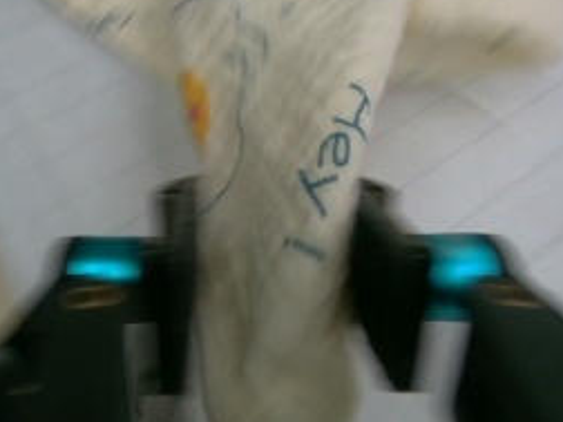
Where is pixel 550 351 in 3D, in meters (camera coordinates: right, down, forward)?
(0.032, 0.017, 0.062)

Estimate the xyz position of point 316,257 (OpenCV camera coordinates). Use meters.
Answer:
(0.006, 0.008, 0.089)

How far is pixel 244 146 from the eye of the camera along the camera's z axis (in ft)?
0.344

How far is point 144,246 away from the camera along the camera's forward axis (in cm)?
7.7

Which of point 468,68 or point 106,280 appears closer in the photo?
point 106,280

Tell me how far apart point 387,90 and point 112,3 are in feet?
0.397

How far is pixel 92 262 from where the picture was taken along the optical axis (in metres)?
0.074

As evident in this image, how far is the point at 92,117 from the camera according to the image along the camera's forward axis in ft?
0.570

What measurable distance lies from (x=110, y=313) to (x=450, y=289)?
4.9 centimetres

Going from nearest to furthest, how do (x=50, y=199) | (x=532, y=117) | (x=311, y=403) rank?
(x=311, y=403), (x=50, y=199), (x=532, y=117)

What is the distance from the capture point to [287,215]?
92 mm

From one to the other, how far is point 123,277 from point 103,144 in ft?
0.359

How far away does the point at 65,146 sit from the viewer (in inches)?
6.53

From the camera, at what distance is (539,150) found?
174mm

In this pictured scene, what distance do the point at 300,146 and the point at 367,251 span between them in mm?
24

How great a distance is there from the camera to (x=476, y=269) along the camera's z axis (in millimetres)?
78

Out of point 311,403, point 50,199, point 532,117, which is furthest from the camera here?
point 532,117

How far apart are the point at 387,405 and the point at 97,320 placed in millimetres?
83

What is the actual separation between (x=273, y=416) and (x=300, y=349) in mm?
13

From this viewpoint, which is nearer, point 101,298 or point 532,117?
point 101,298

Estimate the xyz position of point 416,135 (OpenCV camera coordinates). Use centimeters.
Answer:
(4.6, -2.7, 17.6)

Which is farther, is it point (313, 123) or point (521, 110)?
point (521, 110)

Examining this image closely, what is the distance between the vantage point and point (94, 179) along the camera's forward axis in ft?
0.520
